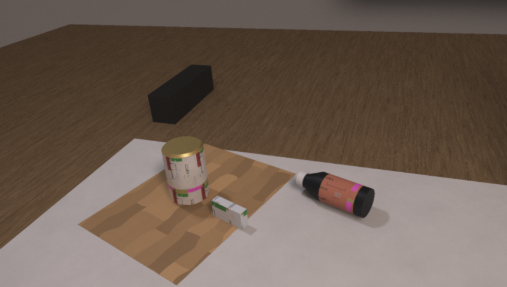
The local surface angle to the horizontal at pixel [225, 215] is 90°.
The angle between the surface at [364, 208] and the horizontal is 89°.
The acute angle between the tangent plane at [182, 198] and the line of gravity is 0°.
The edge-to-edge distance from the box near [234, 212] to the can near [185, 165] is 4.2 centimetres.
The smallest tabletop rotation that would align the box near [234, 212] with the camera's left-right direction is 38°.
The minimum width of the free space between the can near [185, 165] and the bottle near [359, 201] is 16.4 centimetres.
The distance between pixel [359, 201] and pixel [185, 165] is 29.8 centimetres.
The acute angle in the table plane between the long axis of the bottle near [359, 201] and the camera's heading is 50°.
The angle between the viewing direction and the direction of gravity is 61°.
